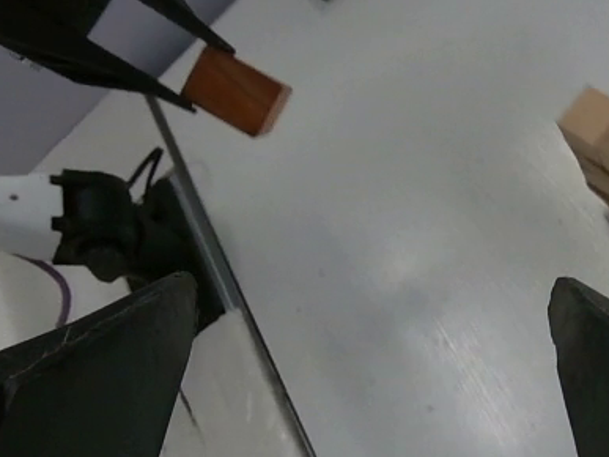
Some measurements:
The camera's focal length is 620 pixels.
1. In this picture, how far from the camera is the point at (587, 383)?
Estimated at 11.2 centimeters.
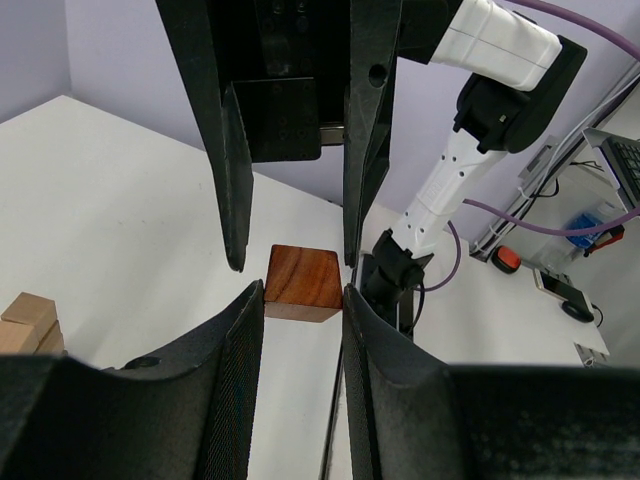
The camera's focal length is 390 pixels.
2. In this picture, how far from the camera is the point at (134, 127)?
Estimated at 83.5 centimeters.
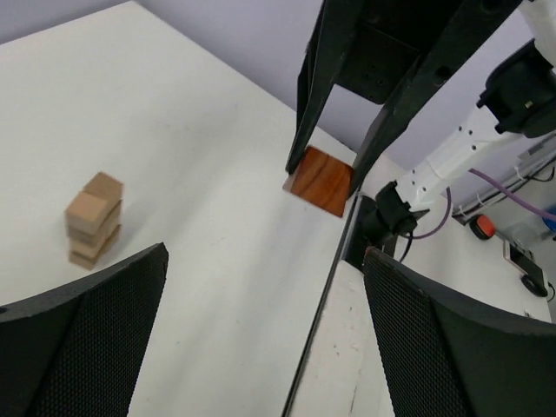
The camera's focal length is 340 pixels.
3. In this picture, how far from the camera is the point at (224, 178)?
Estimated at 63.8 centimeters.
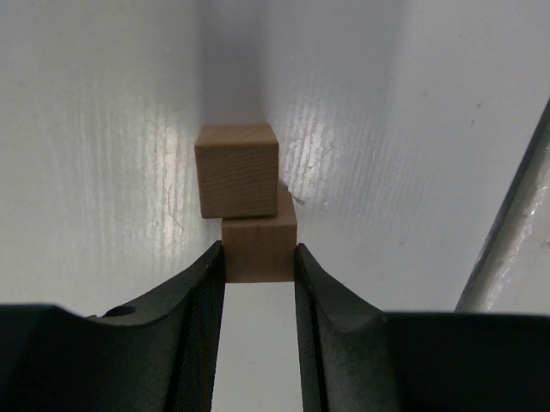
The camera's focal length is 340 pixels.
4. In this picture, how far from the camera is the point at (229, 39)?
Estimated at 12.9 centimeters.
